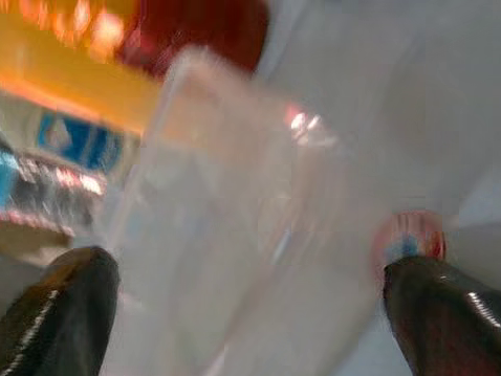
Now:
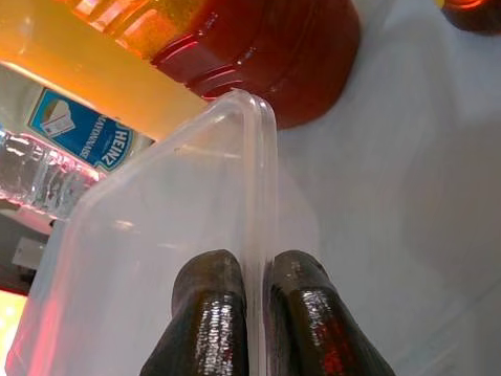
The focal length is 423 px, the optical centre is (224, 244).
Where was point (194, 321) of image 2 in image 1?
on the gripper
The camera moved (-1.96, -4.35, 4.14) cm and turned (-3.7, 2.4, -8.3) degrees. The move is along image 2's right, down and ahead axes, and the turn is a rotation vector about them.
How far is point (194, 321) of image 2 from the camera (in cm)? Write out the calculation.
In image 1: it moves with the camera, so can't triangulate
Depth ≈ 6.7 cm
